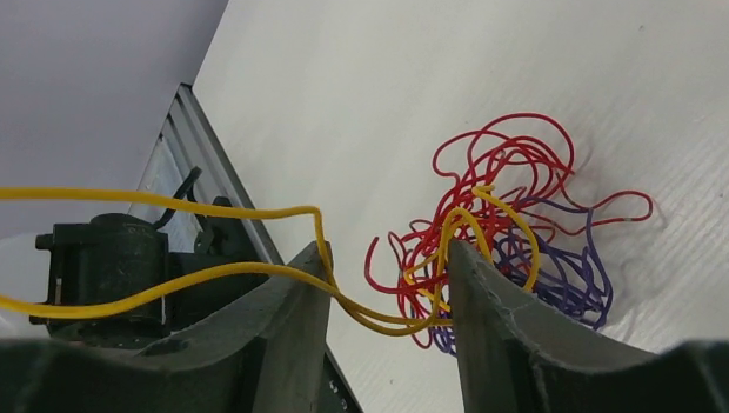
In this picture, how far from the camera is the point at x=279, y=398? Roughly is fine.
About 0.08 m.
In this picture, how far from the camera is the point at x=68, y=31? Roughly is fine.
About 0.55 m.
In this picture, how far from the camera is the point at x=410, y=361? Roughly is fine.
About 0.30 m.
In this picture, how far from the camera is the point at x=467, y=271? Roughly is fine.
About 0.11 m.
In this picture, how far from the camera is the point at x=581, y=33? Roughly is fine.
About 0.24 m.
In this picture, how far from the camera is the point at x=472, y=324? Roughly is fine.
About 0.10 m.
